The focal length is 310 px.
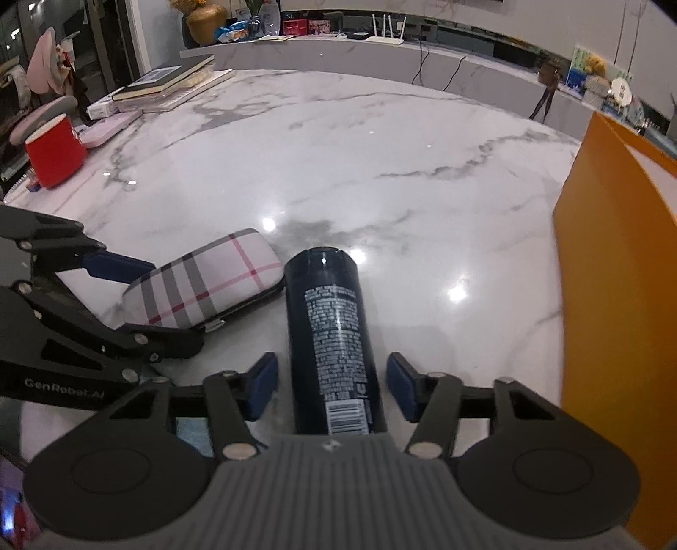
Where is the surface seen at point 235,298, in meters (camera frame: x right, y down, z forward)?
(-0.055, 0.008, 0.173)

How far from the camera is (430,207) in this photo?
25.0cm

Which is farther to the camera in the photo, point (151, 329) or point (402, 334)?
point (402, 334)

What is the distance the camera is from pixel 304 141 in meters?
0.325

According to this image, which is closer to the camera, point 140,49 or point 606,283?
point 606,283

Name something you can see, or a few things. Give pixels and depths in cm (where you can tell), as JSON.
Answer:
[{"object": "dark spray can", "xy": [328, 334], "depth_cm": 13.3}, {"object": "red cup", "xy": [55, 152]}]

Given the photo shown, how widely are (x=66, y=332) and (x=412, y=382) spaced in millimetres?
139

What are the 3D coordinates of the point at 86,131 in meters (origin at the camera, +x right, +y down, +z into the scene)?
(-0.470, -0.294, 0.413)

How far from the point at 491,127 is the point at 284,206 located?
0.333 metres

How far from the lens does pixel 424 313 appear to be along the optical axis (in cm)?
18.7

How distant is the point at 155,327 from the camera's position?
0.459ft

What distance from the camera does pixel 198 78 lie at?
0.501m

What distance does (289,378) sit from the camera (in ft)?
0.534

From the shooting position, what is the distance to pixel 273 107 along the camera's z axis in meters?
0.402

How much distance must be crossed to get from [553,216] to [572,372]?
0.559 feet

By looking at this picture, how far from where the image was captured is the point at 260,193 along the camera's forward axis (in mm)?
266

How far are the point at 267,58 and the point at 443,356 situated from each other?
212.0cm

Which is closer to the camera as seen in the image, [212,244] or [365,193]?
[212,244]
